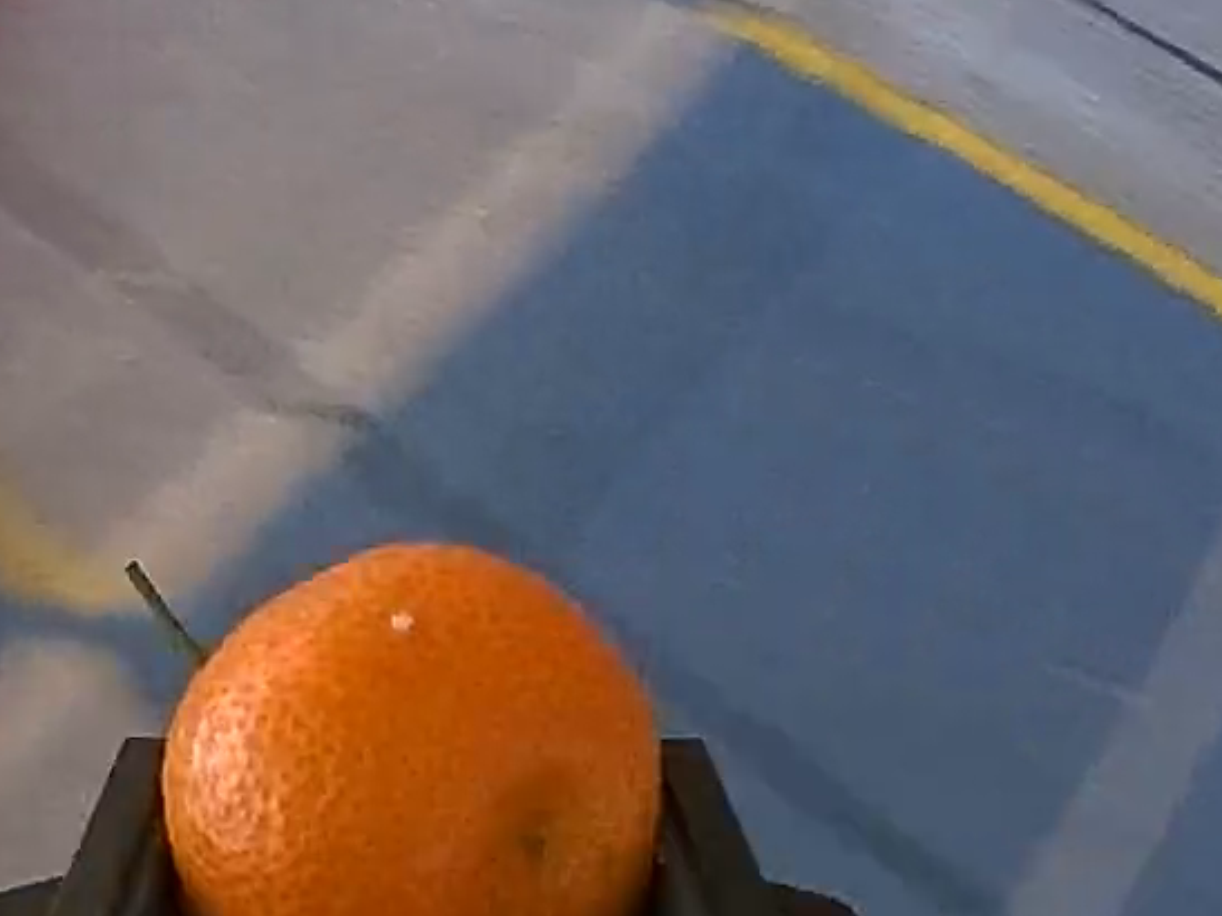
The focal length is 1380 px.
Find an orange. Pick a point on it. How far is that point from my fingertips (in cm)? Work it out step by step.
Where the fingertips would meet: pixel (421, 786), depth ≈ 12.9 cm
Orange: pixel (418, 758), depth ≈ 9.6 cm
Forward = object depth - fingertip depth = 9.6 - 12.9 = -3.3 cm
Right of the fingertips ≈ 0.0 cm
Down from the fingertips ≈ -1.1 cm
Total distance = √(forward² + right² + down²) = √((-3.3)² + 0.0² + (-1.1)²) = 3.5 cm
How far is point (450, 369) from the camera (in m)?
0.218
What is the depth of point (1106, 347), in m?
0.203
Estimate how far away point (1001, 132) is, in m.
0.226
